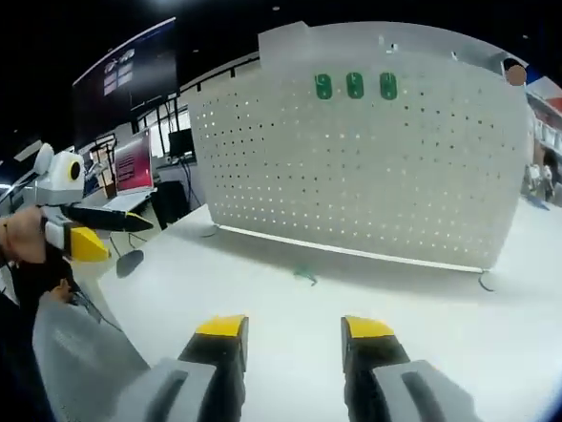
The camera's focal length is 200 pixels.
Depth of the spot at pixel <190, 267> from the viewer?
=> It's about 40.6cm away.
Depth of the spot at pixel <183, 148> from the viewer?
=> It's about 270.9cm away.
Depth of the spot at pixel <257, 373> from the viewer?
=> It's about 18.9cm away.
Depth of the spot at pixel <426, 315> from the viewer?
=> It's about 21.6cm away.
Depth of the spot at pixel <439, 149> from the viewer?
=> It's about 22.7cm away.
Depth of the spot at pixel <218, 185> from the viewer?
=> It's about 49.0cm away.
